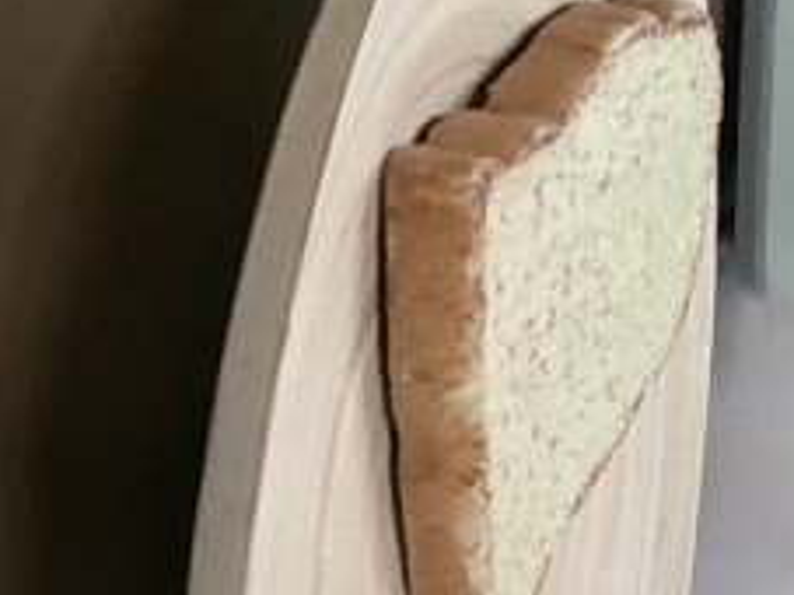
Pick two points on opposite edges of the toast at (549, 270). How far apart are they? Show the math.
Physical span ≈ 11.2 cm
Edges: (549, 15), (549, 565)
Span in pixels = 565 − 15 = 550 px
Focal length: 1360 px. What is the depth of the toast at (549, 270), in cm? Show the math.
Distance from the camera = focal length × physical span / span in pixels = 1360 × 11.2 / 550 = 27.7 cm
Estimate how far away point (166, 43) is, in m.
0.220
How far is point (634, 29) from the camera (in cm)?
26.8
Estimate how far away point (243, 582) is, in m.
0.151
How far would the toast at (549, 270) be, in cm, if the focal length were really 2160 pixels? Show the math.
Distance from the camera = focal length × physical span / span in pixels = 2160 × 11.2 / 550 = 44.0 cm
